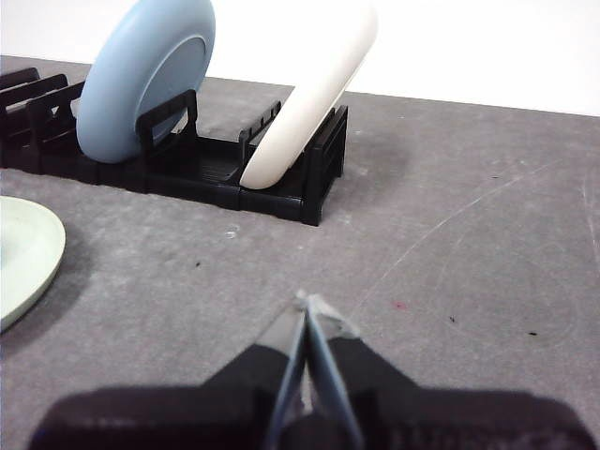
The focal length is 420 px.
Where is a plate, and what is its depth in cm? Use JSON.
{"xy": [155, 56], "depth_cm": 34.8}
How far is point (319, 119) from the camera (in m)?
0.316
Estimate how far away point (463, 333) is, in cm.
28.5
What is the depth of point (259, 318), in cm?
29.0
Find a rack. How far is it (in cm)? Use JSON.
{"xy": [190, 166], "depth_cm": 47.1}
